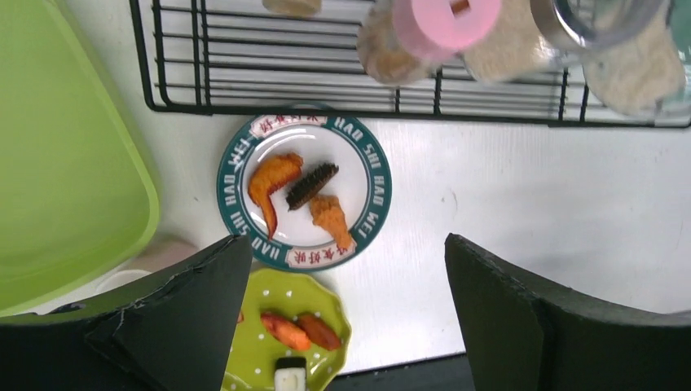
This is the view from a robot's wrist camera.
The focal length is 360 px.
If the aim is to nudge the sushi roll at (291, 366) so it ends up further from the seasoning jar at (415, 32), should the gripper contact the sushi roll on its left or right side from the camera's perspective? Right.
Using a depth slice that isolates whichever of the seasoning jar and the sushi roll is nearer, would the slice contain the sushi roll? No.
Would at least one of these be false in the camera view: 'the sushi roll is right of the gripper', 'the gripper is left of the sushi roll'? Yes.
